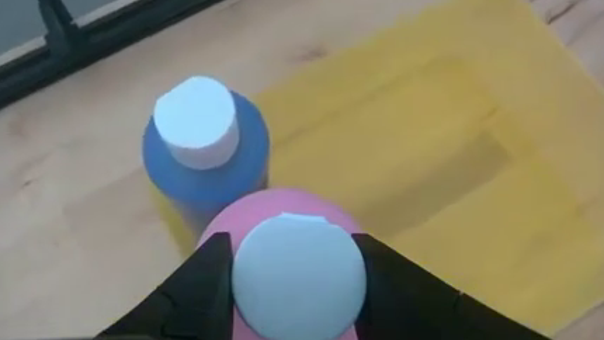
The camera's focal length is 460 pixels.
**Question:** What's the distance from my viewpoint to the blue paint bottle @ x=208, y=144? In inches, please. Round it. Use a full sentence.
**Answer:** From the viewpoint of this photo, the blue paint bottle @ x=208, y=144 is 6 in away.

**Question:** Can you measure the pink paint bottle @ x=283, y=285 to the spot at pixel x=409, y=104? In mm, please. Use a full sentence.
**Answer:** A string stretched from the pink paint bottle @ x=283, y=285 to the spot at pixel x=409, y=104 would measure 268 mm.

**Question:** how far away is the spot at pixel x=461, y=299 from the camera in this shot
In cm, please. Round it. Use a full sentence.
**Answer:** The range from the camera to the spot at pixel x=461, y=299 is 8 cm.

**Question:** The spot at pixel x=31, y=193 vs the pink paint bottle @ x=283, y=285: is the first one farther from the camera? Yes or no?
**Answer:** Yes

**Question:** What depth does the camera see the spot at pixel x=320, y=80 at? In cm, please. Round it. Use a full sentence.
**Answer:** From the lens, the spot at pixel x=320, y=80 is about 34 cm away.

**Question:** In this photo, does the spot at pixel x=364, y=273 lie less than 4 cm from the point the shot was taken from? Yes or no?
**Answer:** No

